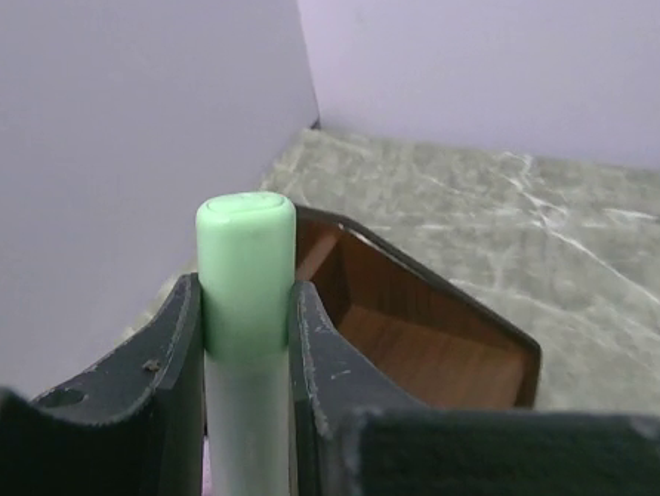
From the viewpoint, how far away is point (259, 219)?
0.13 meters

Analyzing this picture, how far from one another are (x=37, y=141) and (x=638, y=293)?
37.9 cm

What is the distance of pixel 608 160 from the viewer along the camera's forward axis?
0.51 meters

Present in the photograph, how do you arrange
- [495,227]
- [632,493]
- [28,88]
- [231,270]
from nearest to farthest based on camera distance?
[632,493] < [231,270] < [28,88] < [495,227]

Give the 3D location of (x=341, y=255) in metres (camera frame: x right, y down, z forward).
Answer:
(0.004, 0.003, 0.261)

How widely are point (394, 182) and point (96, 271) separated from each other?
0.25m

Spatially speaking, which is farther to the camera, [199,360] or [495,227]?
[495,227]

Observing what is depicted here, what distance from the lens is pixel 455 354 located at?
0.841ft

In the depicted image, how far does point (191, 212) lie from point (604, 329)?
11.91 inches

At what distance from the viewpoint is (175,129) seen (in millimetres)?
427

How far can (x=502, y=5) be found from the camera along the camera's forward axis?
46.0cm

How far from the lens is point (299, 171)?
0.53 meters

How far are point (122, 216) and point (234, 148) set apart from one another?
134 millimetres

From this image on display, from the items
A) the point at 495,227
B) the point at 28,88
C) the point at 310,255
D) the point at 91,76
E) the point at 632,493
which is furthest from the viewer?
the point at 495,227

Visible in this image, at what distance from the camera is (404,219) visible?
1.517 feet

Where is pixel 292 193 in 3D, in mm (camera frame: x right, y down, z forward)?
(-34, -49, 511)

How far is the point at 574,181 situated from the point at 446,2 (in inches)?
7.01

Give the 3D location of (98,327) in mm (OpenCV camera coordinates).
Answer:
(-163, 56, 395)

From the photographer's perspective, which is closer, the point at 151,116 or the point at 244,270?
the point at 244,270

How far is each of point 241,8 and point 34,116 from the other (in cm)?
21.6

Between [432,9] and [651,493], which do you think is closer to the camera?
[651,493]

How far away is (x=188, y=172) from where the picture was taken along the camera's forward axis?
1.476 ft

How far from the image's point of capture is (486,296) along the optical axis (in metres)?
0.39
